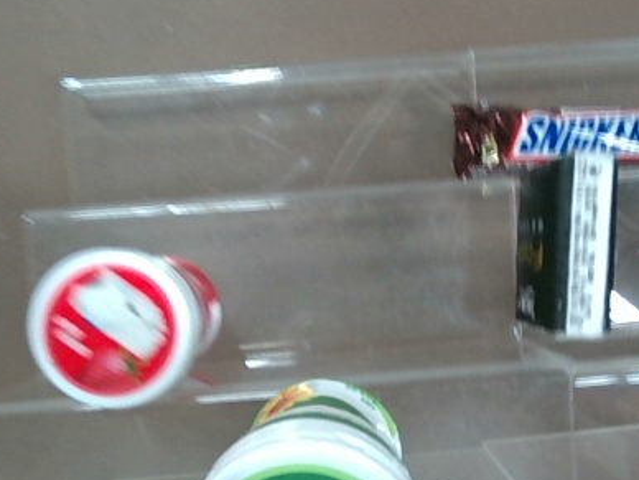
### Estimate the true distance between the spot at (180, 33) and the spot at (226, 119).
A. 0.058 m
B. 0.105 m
A

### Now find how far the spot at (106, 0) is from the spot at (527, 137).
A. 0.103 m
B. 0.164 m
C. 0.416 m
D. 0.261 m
D

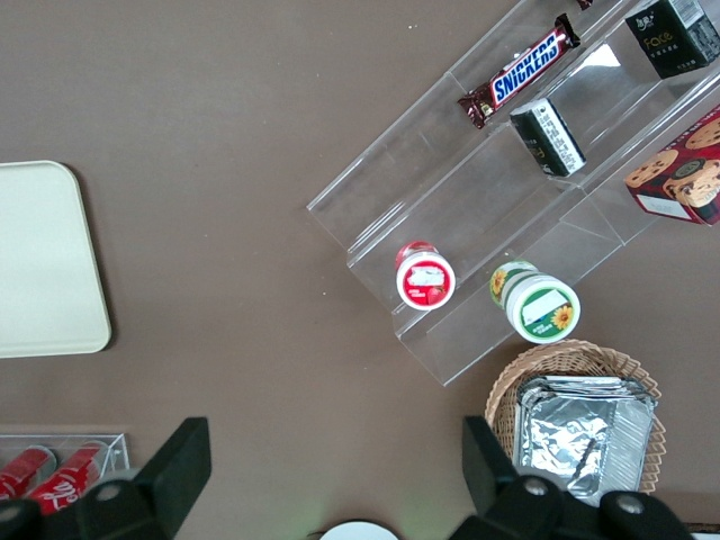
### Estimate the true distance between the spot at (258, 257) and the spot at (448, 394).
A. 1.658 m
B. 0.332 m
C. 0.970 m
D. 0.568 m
B

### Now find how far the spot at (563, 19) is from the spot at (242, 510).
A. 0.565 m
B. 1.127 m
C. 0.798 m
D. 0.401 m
C

